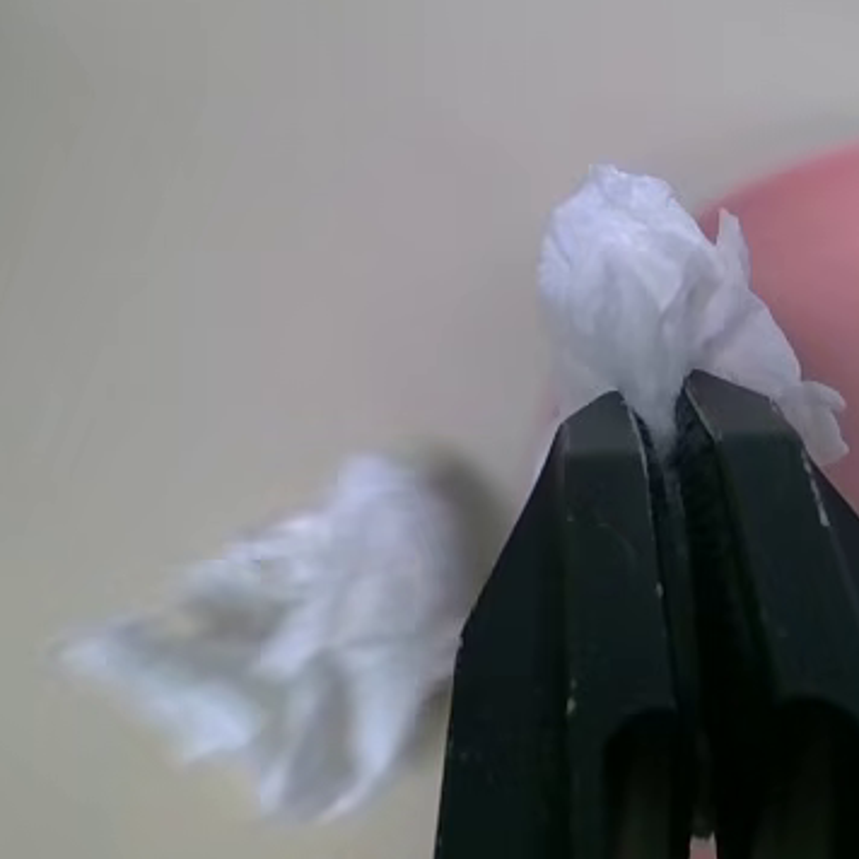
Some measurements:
Q1. Give me the depth of the white tissue @ x=297, y=655. (Unit: mm) A rough figure will do. Don't use digits.
A1. one hundred forty-six millimetres

Q2. In the real world, how wide is the white tissue @ x=297, y=655, in mm? A rough figure will do. Don't use digits.
A2. fifty-three millimetres

